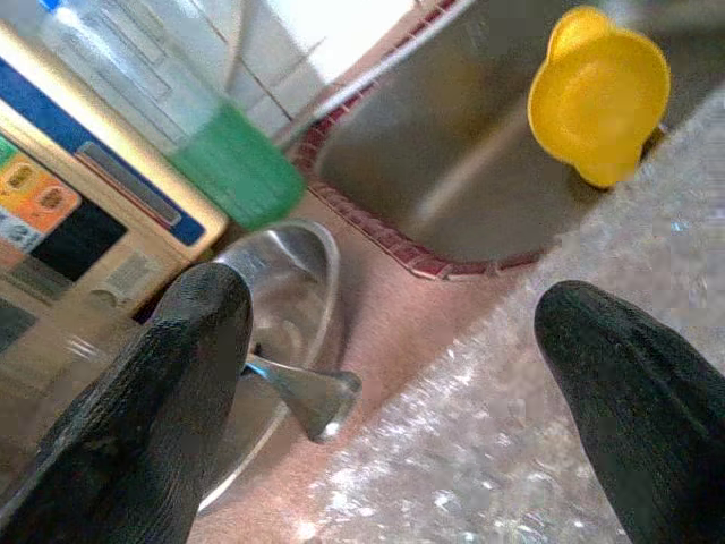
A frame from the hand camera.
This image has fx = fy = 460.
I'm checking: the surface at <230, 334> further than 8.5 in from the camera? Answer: no
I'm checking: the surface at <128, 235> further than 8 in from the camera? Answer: yes
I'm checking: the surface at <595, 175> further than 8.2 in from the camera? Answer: yes
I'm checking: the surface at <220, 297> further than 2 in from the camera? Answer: yes
